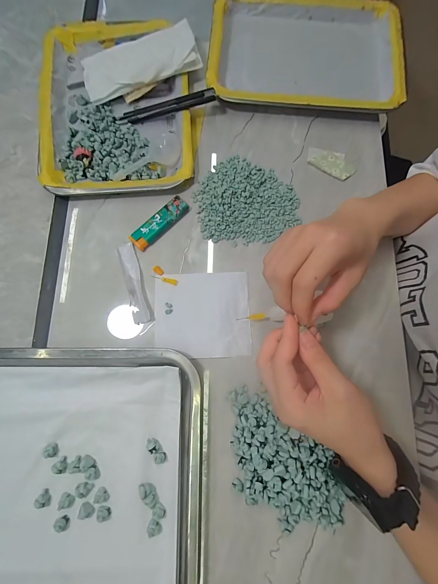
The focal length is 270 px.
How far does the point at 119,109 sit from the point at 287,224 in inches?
10.87

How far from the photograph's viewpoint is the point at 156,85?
36.4 cm

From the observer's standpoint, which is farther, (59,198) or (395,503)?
(59,198)

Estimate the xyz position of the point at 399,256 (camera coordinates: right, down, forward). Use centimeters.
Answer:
(23.1, -4.6, 34.5)

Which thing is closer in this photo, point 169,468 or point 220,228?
point 169,468

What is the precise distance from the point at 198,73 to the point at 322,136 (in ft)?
0.634

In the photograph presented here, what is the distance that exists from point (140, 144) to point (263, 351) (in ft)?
1.010

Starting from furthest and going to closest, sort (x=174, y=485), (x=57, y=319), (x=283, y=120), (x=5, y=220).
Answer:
(x=283, y=120), (x=5, y=220), (x=57, y=319), (x=174, y=485)

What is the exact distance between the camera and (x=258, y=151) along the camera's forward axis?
0.357m

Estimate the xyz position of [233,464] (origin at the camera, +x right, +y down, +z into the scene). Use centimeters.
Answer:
(1.5, 17.8, 27.8)

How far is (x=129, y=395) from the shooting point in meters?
0.286

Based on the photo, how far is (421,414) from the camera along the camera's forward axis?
0.982 ft

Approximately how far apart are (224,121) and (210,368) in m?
0.328

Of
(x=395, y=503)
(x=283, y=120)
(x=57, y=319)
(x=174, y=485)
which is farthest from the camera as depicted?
(x=283, y=120)

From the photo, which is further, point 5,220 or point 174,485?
point 5,220

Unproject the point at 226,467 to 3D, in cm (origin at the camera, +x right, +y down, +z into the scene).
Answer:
(0.7, 18.1, 27.7)

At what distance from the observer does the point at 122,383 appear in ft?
0.942

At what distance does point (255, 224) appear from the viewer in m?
0.331

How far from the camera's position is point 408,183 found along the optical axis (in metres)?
0.306

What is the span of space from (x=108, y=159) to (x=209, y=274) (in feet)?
0.655

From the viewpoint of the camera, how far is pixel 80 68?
0.381m

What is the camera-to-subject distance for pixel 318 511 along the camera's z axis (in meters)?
0.258

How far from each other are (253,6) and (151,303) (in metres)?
0.476
